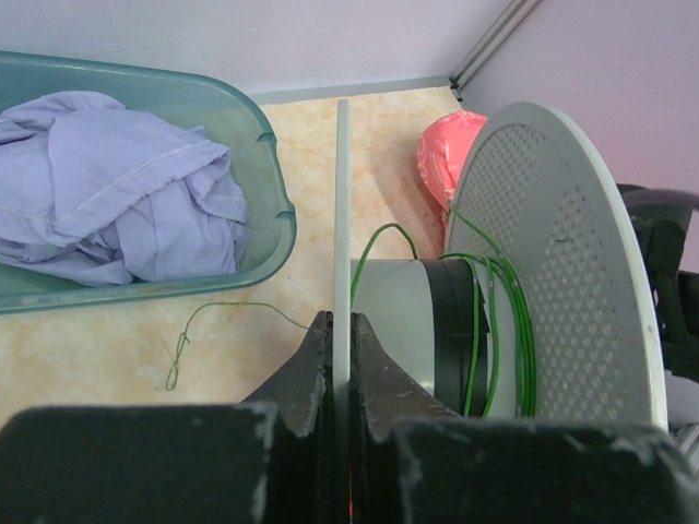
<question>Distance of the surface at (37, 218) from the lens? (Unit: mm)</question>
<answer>388 millimeters.</answer>
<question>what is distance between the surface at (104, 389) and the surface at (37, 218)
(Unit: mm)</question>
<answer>159 millimeters.</answer>
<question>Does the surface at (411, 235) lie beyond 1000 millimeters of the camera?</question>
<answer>No.</answer>
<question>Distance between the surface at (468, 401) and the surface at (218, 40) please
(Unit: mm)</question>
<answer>553 millimeters.</answer>
